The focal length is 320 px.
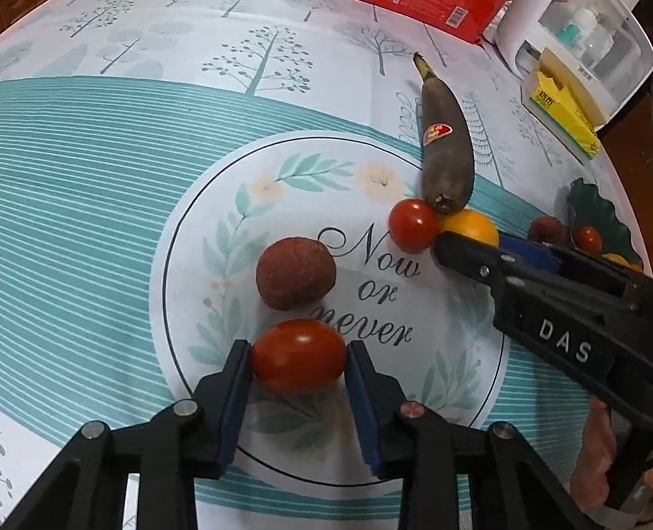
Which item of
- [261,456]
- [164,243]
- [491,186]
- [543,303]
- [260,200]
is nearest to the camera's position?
[543,303]

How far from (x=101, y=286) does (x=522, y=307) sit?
16.6cm

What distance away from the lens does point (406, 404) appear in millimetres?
81

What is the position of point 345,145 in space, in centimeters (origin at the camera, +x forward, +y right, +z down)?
(18.7, 1.3, -7.5)

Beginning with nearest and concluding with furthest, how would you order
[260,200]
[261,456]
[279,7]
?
1. [261,456]
2. [260,200]
3. [279,7]

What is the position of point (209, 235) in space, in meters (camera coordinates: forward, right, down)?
(0.139, -0.054, -0.014)

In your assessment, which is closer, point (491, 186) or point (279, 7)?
point (491, 186)

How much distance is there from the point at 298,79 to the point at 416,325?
18.7 centimetres

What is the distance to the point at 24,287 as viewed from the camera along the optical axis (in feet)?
0.33

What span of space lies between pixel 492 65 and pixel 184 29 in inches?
17.16

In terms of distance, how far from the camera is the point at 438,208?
15.0 cm

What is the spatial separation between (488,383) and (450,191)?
0.11 meters

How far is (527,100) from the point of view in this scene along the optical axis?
32.3 centimetres

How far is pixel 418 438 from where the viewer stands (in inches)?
2.66

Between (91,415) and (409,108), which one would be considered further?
(409,108)

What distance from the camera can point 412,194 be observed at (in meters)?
0.19

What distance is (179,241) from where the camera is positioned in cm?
13.4

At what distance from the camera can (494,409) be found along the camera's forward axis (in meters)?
0.15

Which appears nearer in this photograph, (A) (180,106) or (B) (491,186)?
(A) (180,106)

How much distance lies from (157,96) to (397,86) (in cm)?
19.4

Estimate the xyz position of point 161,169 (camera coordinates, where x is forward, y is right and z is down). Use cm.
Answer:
(14.6, -8.6, -5.2)

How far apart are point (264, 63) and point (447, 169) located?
0.16 meters

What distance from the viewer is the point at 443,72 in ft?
0.94
